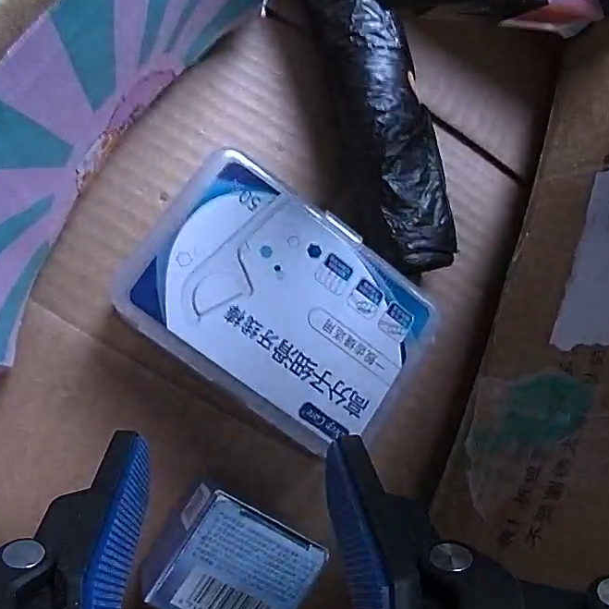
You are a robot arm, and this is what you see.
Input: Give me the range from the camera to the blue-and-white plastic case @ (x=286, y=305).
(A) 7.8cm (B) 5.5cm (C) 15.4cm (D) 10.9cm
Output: C
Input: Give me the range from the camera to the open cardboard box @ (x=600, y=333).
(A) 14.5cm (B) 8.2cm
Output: A
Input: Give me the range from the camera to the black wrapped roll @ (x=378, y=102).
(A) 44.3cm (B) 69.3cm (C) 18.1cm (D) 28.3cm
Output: C
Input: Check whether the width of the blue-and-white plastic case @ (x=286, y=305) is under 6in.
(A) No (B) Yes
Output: B
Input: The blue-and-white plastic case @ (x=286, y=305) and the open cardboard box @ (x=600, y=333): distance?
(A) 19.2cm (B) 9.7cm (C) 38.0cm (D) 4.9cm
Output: B
